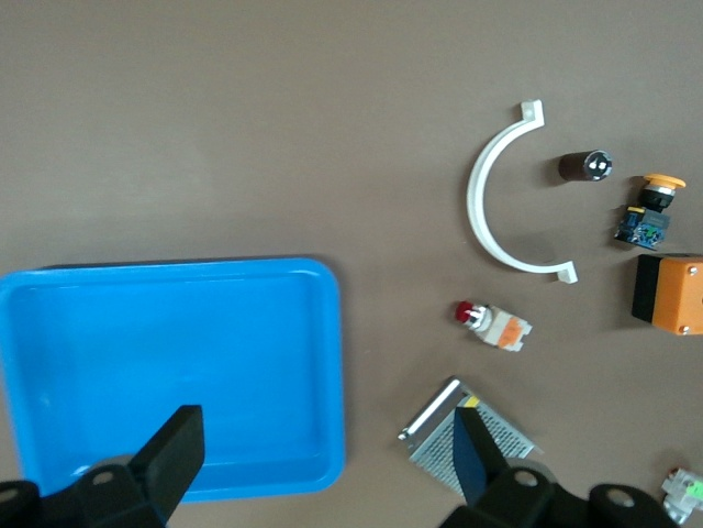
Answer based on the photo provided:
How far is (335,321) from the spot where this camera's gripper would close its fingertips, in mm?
274

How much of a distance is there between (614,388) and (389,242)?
0.341m

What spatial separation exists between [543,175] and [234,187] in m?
0.327

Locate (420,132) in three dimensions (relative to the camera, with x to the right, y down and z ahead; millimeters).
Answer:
(67, -140, 437)

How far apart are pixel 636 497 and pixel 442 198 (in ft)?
1.252

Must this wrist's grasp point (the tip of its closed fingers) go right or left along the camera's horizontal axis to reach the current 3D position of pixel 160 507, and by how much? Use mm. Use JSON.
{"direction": "left", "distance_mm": 46}

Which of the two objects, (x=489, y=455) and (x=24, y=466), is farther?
(x=24, y=466)

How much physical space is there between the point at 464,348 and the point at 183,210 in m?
0.340

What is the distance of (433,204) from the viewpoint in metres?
0.453

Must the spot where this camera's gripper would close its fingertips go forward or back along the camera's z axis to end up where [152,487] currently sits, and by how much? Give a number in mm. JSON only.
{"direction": "back", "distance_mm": 50}

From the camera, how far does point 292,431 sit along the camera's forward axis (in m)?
0.487

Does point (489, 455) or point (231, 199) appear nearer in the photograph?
point (489, 455)

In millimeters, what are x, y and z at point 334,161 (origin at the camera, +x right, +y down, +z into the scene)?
(-21, -109, 434)

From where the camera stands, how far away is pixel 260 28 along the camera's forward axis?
402 millimetres

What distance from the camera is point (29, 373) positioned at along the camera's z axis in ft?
1.406

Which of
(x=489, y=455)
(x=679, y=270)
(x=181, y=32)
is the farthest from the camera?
(x=679, y=270)

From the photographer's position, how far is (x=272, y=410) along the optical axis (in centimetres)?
48.0

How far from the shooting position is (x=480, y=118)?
0.439 meters

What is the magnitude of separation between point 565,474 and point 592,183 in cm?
36.5

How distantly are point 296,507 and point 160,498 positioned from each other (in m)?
0.451

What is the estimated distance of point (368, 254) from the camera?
1.500ft

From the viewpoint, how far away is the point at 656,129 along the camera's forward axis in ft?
1.510

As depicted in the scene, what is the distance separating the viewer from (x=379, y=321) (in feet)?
1.554

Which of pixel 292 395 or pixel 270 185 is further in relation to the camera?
pixel 292 395

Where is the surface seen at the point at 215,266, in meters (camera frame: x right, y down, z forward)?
(-0.136, -0.002, 0.415)

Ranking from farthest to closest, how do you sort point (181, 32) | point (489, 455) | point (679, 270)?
1. point (679, 270)
2. point (181, 32)
3. point (489, 455)

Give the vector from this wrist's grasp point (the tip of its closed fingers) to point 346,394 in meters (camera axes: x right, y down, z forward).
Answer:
(0.001, 0.081, 0.323)
